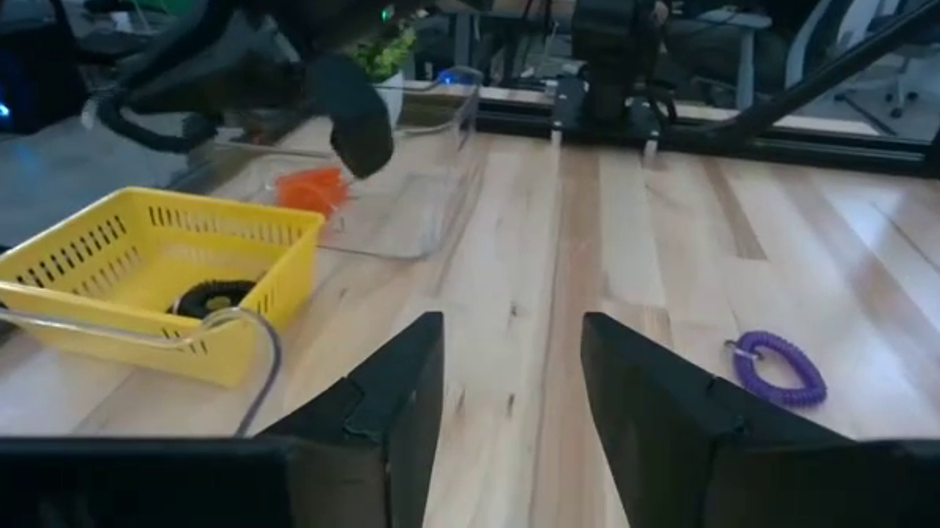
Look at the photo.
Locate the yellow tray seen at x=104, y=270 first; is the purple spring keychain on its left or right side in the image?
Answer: right
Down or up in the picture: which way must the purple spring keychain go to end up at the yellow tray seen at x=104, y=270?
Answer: up
